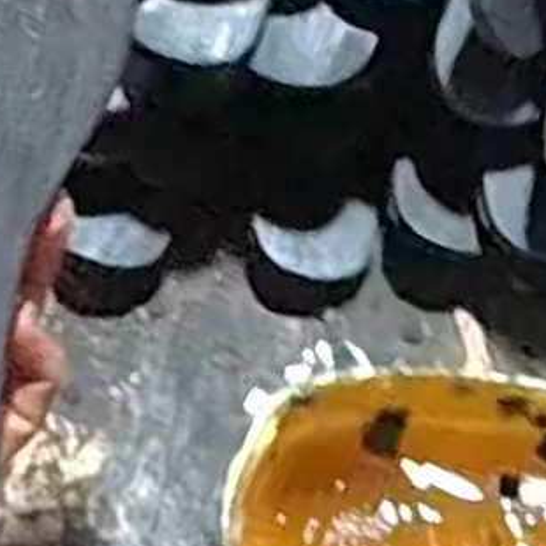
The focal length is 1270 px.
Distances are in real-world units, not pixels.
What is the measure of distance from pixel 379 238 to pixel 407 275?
0.084 feet

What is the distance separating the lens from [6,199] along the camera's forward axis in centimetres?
32.7

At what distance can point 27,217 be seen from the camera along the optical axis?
33.0 centimetres

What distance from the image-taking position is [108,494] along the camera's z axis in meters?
0.656

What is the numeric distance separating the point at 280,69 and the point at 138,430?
209 mm

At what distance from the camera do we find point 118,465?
66.5 cm

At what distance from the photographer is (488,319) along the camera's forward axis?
2.235ft

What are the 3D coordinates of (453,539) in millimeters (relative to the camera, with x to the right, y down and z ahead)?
(84, 123, 601)

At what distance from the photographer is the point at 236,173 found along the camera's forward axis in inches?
26.36

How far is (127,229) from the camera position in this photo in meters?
0.670

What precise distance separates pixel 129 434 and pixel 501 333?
0.203m

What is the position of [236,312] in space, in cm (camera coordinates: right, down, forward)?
(-2.0, 2.1, 69.6)

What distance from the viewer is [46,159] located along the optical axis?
0.334m

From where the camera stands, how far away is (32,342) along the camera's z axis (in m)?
0.346

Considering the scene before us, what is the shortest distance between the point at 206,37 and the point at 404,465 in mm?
223

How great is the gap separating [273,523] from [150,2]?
0.817 feet

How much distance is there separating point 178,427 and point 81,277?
0.310 ft

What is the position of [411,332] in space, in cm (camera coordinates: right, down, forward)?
(7.4, 3.1, 68.4)
